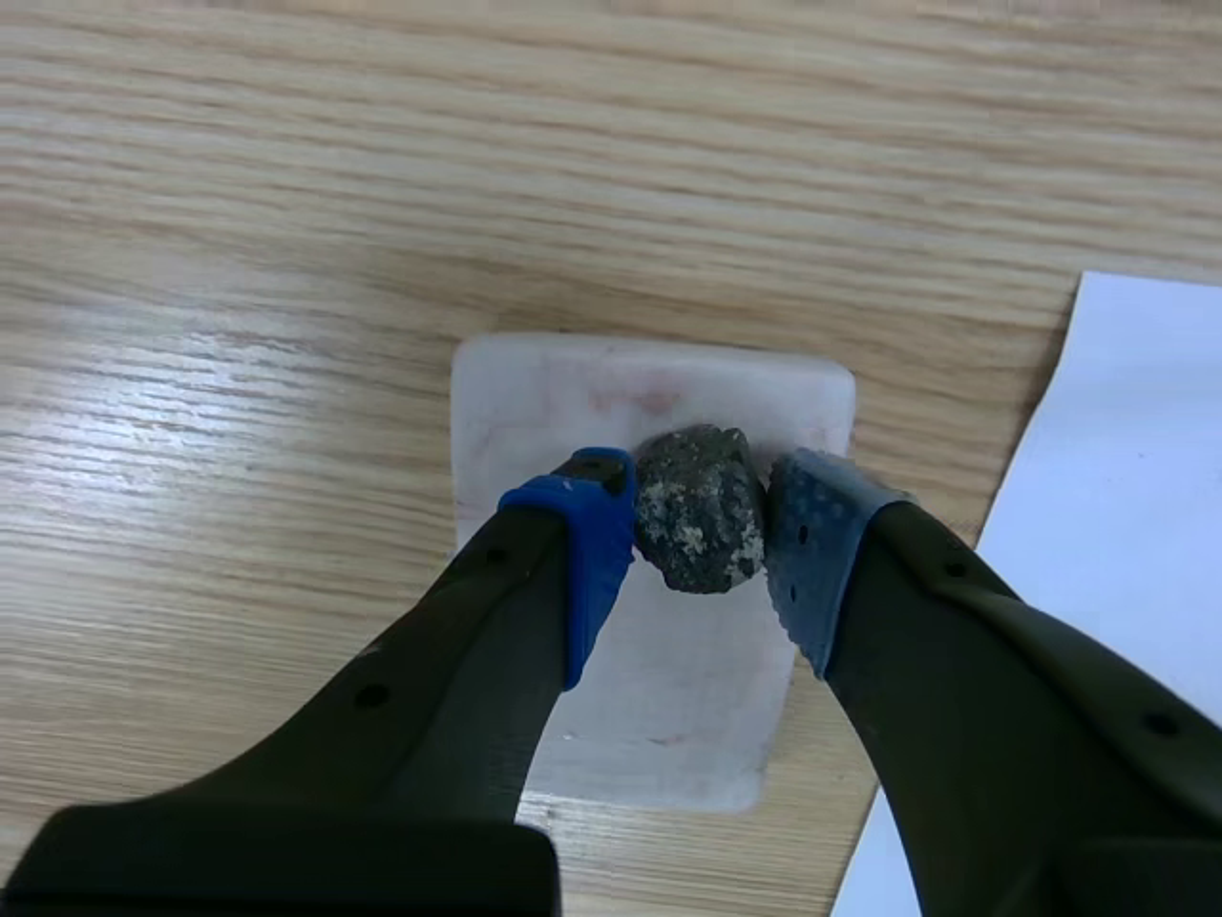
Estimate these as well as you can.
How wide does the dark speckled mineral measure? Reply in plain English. Width-wise, the dark speckled mineral comes in at 2.2 cm.
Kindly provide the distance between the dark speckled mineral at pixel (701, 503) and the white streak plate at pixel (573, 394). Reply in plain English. The dark speckled mineral and the white streak plate are 2.8 cm apart.
